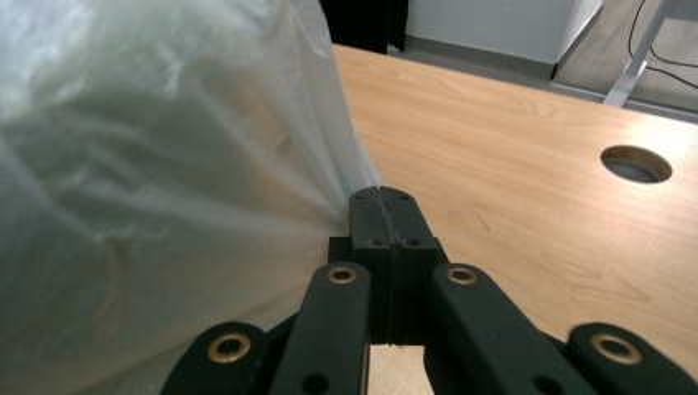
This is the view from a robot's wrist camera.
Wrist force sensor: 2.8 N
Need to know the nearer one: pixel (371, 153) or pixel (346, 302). The closer one is pixel (346, 302).
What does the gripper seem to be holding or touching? Its closed black fingers seem to be pinching or touching the edge of a thin, translucent plastic sheet or bag.
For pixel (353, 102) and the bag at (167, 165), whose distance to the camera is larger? pixel (353, 102)
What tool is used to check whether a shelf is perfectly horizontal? A spirit level
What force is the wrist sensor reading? 2.8 N
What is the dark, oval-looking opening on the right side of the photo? It is a round hole cut through the wooden tabletop.
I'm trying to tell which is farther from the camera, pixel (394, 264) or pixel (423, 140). Pixel (423, 140) is the farther one.
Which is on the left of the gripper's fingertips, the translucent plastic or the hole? The translucent plastic is on the left of the fingertips.
